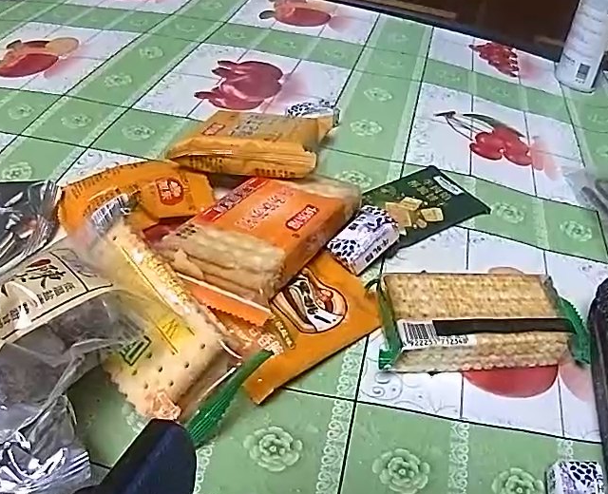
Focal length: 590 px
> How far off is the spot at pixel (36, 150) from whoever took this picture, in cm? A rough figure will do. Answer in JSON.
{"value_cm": 35}
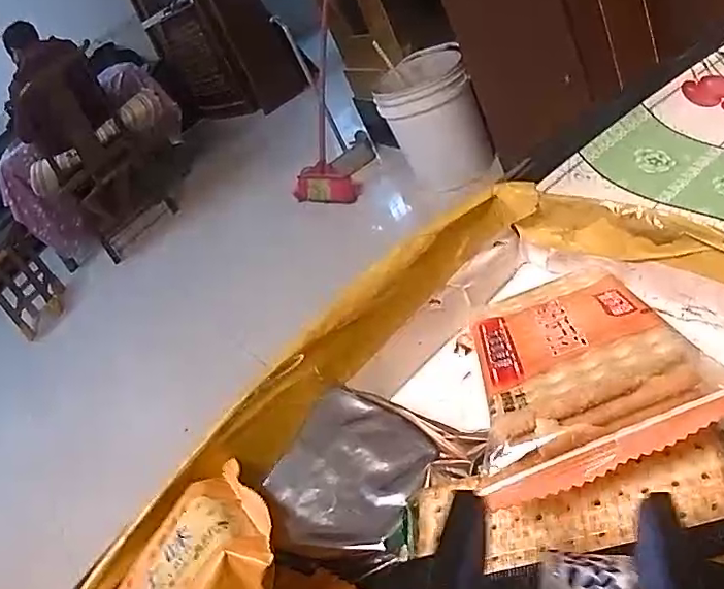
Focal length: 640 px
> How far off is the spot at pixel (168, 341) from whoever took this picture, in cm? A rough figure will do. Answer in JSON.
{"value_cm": 209}
